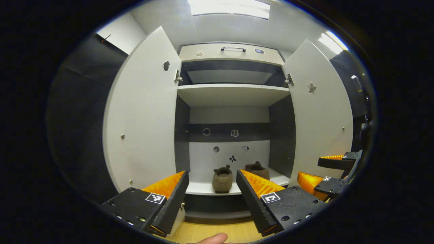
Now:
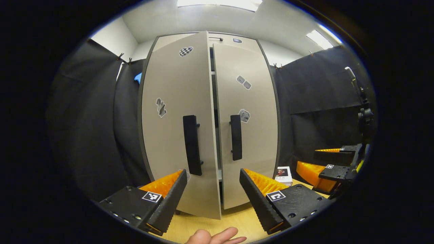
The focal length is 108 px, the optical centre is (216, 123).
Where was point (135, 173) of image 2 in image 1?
hidden
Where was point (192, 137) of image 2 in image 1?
moved
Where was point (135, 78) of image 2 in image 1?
hidden
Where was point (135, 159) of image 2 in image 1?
hidden
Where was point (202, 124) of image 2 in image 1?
moved
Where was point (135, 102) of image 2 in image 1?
hidden
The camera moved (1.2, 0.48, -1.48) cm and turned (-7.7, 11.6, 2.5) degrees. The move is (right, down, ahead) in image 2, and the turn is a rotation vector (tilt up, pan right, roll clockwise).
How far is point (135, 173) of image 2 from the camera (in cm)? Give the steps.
Match in image 1: hidden, so can't triangulate
Depth ≈ 62.6 cm
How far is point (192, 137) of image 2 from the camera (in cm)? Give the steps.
Match in image 1: it moved, so can't triangulate
Depth ≈ 23.2 cm
